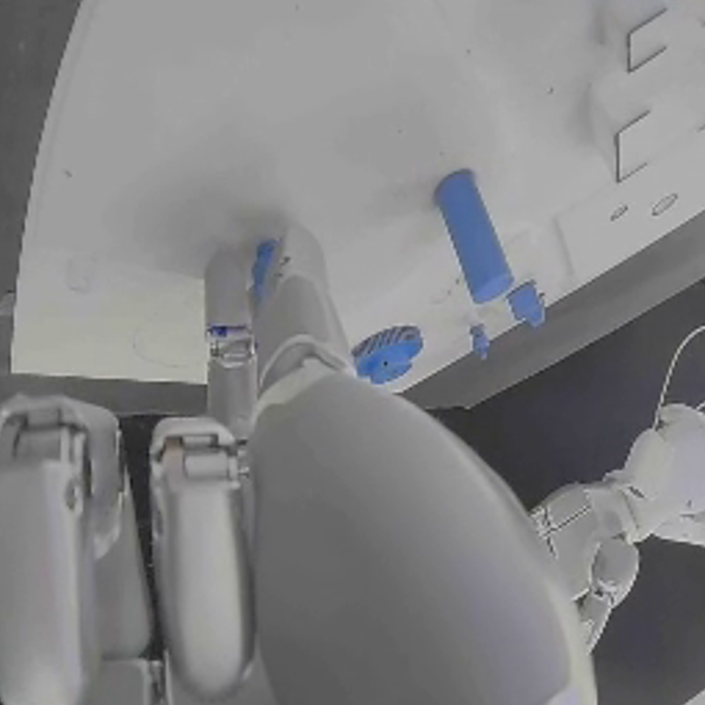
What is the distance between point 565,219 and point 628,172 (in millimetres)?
61

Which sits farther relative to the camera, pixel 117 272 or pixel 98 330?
pixel 98 330

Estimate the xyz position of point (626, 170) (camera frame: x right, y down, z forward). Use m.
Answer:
(0.125, -0.069, 0.137)

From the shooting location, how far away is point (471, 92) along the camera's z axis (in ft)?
0.340

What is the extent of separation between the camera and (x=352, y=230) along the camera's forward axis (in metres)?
0.143

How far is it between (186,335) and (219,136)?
0.123 m

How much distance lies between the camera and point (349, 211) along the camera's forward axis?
0.134m

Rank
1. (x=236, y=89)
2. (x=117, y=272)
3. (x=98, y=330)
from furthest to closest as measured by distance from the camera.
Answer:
(x=98, y=330)
(x=117, y=272)
(x=236, y=89)

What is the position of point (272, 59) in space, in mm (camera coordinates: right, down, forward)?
(-19, -57, 80)

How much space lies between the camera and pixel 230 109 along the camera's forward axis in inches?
3.40

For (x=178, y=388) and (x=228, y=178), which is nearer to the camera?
(x=228, y=178)

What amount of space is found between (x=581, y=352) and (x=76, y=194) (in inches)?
34.77

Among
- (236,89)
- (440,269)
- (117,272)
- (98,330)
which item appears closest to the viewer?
(236,89)

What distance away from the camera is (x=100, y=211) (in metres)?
0.094

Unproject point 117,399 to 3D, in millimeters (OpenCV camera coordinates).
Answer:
(-173, 26, 243)

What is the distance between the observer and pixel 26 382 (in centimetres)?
17.3

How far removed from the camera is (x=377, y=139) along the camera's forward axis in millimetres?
110

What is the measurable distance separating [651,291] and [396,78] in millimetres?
612

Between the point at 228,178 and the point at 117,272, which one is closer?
the point at 228,178

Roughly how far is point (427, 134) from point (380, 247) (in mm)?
50

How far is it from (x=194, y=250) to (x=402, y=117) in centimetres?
7.7

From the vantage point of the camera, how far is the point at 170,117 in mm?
82

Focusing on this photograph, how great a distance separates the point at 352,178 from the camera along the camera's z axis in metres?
0.121
